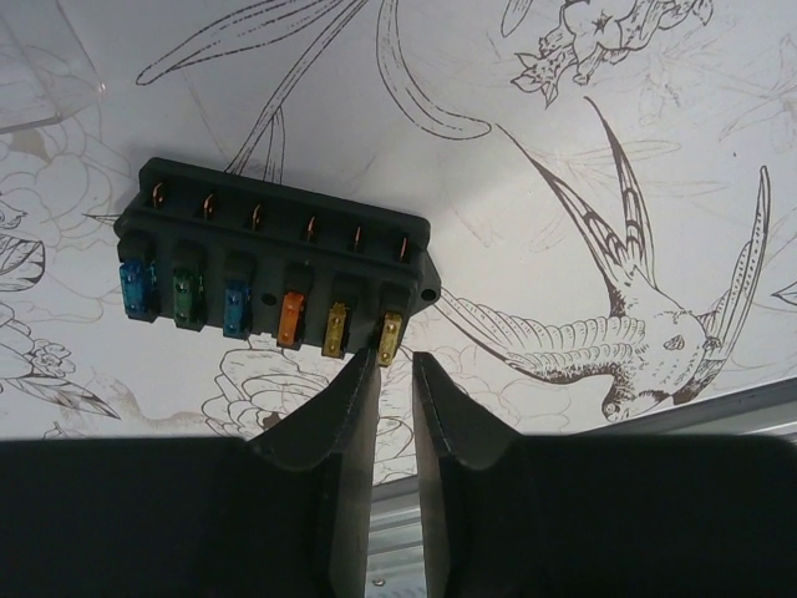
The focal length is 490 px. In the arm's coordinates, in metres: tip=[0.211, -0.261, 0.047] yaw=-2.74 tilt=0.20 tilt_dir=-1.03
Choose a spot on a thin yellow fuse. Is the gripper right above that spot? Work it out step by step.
Thin yellow fuse: pixel (391, 329)
Going straight down, the gripper lands at: (380, 343)
Offset right in the picture ≈ 0.004 m
Offset up in the picture ≈ 0.006 m
Picture right, in the arm's axes = (cos(yaw), sin(yaw)) = (cos(-2.74), sin(-2.74)) = (-0.920, -0.391)
Picture up, in the arm's axes = (-sin(yaw), cos(yaw)) = (0.391, -0.920)
Move = offset right × picture right + offset up × picture up = 0.004 × (-0.920, -0.391) + 0.006 × (0.391, -0.920) = (-0.001, -0.007) m
Goal = tip + move = (0.211, -0.261) + (-0.001, -0.007) = (0.210, -0.268) m
Length of the move = √((-0.001)² + (-0.007)²) = 0.007 m
Lined up (within 0.02 m)? 0.007 < 0.02, so yes
